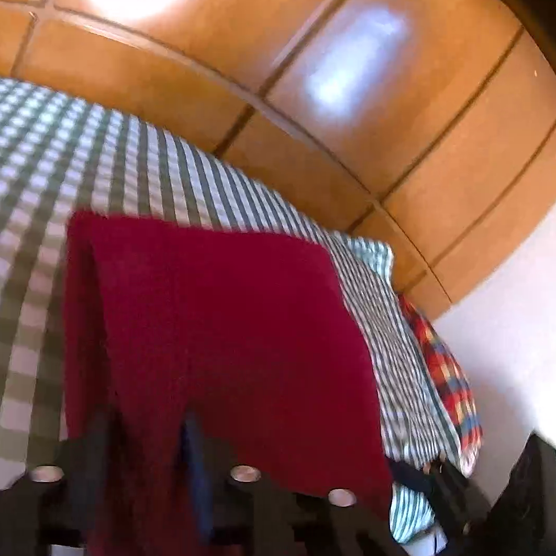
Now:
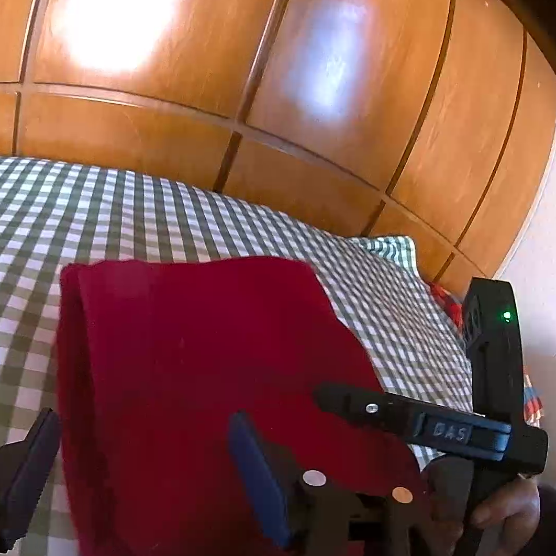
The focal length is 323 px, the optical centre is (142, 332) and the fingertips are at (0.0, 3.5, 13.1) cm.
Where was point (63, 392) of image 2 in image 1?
[69, 358]
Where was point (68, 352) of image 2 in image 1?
[76, 310]
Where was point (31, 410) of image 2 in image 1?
[28, 376]
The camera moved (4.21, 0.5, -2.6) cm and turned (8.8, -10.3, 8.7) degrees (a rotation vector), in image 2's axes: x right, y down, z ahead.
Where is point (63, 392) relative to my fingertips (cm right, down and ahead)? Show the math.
In image 1: (69, 358)
Lens distortion: small
Without the rotation = (69, 358) rotated by (-8.8, 10.3, -8.7) degrees = (136, 414)
Parallax in x = 136 - 63 = 73 px
Pixels from centre = 136 - 142 = -6 px
Depth = (focal length * move right - pixels from centre * move ahead) / parallax = (323 * 4.21 - (-6) * (-2.6)) / 73 = (1359.83 - 15.6) / 73 = 1344.23 / 73 = 18.4 cm
Right of the camera: about -4.7 cm
Down from the camera: about 3.5 cm
From the fingertips = (right, down, depth) - fingertips = (-4.7, 3.5, 18.4) - (0.0, 3.5, 13.1) = (-4.7, 0.0, 5.3) cm
Would closing now pinch that exact spot? no
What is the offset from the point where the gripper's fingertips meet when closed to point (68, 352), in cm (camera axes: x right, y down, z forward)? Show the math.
In image 1: (76, 310)
Lens distortion: small
Without the rotation = (76, 310) rotated by (-8.8, 10.3, -8.7) degrees = (136, 365)
Parallax in x = 136 - 68 = 68 px
Pixels from centre = 136 - 142 = -6 px
Depth = (focal length * move right - pixels from centre * move ahead) / parallax = (323 * 4.21 - (-6) * (-2.6)) / 68 = (1359.83 - 15.6) / 68 = 1344.23 / 68 = 19.8 cm
Right of the camera = (x - centre x) * depth / focal length = (68 - 142) * 19.8 / 323 = -4.5 cm
Down from the camera = (y - centre y) * depth / focal length = (352 - 332) * 19.8 / 323 = 1.2 cm
From the fingertips = (right, down, depth) - fingertips = (-4.5, 1.2, 19.8) - (0.0, 3.5, 13.1) = (-4.5, -2.3, 6.7) cm
Would closing now pinch that exact spot? no
